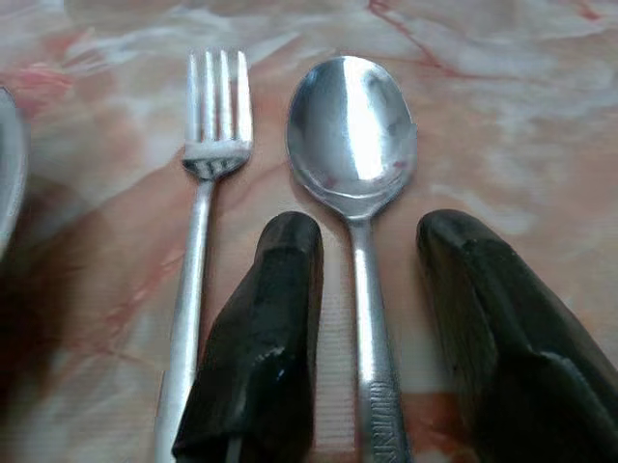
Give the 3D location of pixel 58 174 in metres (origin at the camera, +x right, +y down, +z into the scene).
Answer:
(-0.087, -0.019, 0.134)

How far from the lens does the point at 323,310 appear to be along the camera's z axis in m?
0.10

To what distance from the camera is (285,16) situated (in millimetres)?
202

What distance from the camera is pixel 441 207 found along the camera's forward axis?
11.8 centimetres

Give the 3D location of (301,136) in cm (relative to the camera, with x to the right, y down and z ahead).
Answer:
(-0.2, -3.1, 13.0)

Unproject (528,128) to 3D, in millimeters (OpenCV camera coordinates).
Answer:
(80, -37, 141)

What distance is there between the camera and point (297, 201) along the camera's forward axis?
123 millimetres

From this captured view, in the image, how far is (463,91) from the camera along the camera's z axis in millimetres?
157

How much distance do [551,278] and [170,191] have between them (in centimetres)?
11.5

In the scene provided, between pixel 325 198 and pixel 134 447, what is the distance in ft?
0.27

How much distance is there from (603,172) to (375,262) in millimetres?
88

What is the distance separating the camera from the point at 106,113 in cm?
15.5

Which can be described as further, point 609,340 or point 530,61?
point 530,61

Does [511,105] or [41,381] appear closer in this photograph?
[41,381]

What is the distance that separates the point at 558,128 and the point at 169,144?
0.14 metres

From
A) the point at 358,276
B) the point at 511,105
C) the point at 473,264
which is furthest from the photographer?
the point at 511,105

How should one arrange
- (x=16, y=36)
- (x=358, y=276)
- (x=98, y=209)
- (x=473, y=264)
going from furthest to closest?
1. (x=16, y=36)
2. (x=98, y=209)
3. (x=358, y=276)
4. (x=473, y=264)

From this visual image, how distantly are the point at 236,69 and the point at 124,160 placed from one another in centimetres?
6.5

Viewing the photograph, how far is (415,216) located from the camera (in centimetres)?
11.7

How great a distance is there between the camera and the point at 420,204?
119mm

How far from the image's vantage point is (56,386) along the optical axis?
0.09m

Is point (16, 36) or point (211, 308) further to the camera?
point (16, 36)

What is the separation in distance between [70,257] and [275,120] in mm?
82
